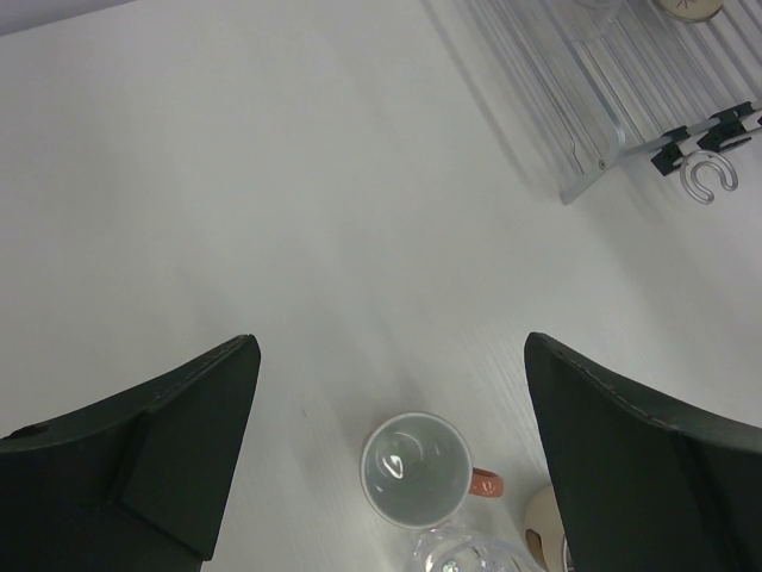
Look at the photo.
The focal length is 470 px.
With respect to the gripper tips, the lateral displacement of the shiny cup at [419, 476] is 0.9 inches to the right.
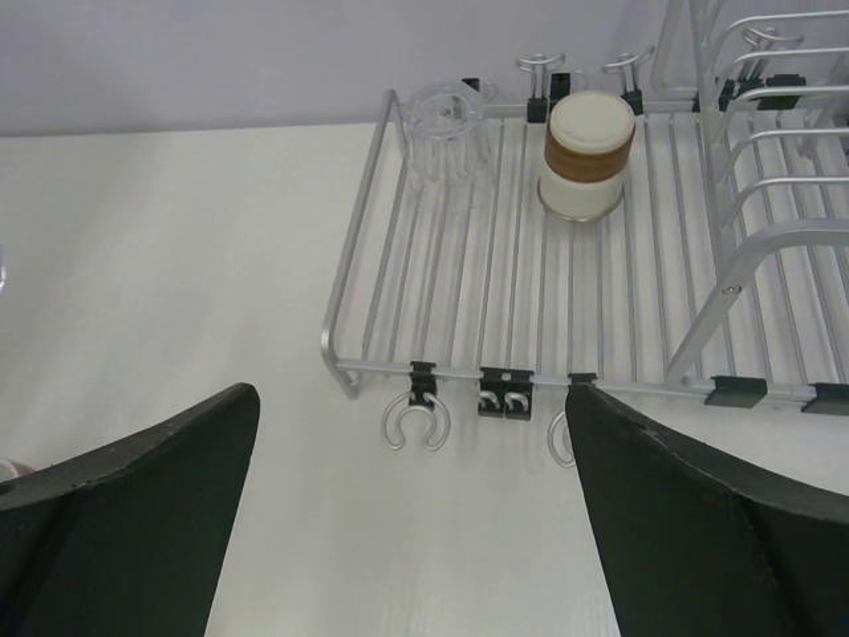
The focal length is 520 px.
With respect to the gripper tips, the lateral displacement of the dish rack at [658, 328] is 8.2 inches to the right.
